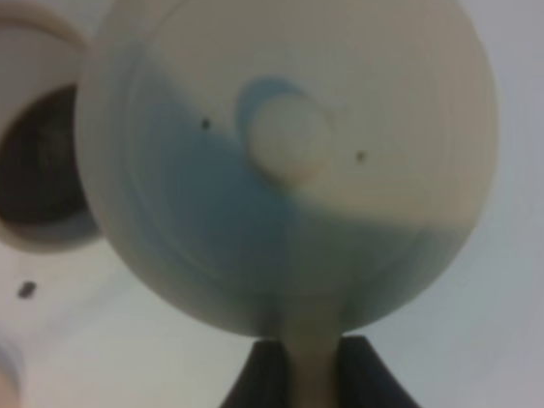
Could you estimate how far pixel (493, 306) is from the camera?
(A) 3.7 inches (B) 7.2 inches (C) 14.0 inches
(C)
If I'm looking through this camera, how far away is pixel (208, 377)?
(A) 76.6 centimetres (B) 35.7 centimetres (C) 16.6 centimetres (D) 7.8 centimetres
(B)
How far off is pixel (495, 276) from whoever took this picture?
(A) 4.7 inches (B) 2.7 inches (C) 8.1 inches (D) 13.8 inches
(D)
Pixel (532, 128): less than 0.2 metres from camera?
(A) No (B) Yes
(A)
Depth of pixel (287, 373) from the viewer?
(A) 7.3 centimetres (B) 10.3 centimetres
(B)
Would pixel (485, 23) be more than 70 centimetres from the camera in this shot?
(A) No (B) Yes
(A)
